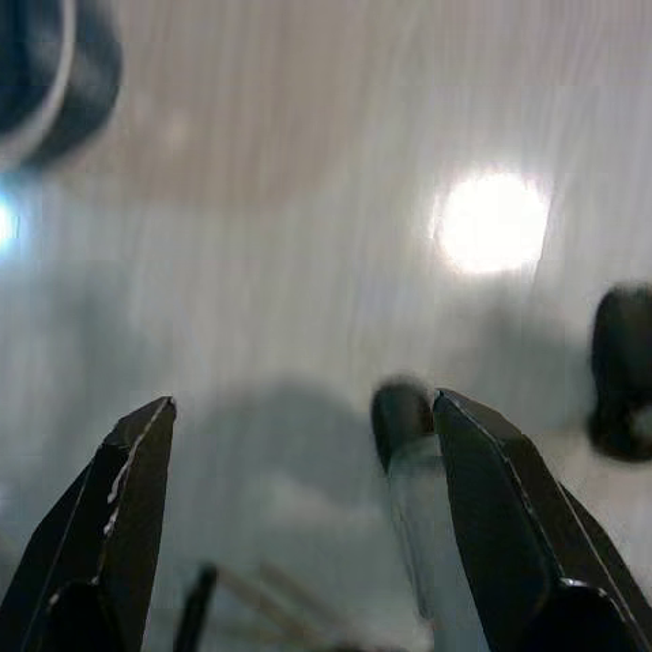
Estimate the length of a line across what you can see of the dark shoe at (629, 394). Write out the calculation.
Real span ≈ 18.5 cm
Endpoints: (626, 459), (634, 287)
Apparent span = √((634 − 626)² + (459 − 287)²) = 172 px
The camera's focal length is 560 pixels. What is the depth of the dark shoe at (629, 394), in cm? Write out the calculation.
Distance from the camera = focal length × real span ÷ apparent span = 560 × 18.5 ÷ 172 = 60.2 cm
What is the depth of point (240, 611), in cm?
68.9
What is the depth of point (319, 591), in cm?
67.3
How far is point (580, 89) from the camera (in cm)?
57.8
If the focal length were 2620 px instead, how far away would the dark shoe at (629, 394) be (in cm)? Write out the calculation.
Distance from the camera = focal length × real span ÷ apparent span = 2620 × 18.5 ÷ 172 = 281.8 cm
